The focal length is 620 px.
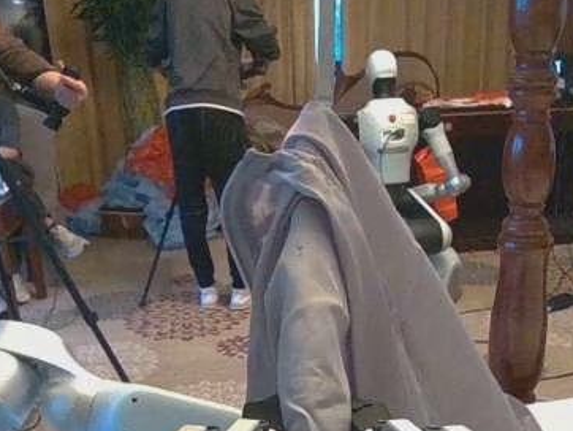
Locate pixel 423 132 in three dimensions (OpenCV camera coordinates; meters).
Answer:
(0.641, -0.385, 2.950)

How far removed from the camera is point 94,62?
4.667 m

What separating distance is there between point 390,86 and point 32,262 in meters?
1.901

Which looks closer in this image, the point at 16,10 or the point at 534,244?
the point at 534,244

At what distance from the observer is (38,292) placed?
304.5 cm

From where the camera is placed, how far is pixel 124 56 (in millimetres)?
4464

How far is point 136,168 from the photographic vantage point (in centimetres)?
411.6

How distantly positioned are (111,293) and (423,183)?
1649 millimetres

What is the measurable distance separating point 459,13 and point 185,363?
4.067 metres

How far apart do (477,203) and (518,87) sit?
2.624 m

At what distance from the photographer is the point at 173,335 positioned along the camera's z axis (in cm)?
260.7

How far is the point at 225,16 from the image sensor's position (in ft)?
8.981

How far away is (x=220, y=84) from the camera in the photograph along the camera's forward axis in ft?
8.912

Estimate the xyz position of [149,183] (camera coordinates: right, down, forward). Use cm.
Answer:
(-88.0, -20.4, 401.4)

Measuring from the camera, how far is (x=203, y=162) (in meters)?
2.797
